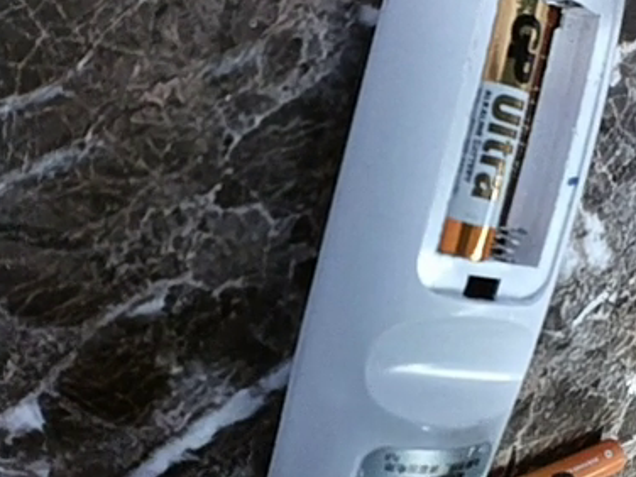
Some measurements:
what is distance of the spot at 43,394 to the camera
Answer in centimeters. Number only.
9.2

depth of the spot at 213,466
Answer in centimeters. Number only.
10.6

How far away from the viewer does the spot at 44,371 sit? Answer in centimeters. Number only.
9.1

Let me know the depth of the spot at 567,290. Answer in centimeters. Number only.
12.5

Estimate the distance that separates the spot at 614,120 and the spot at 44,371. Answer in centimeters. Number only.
12.7

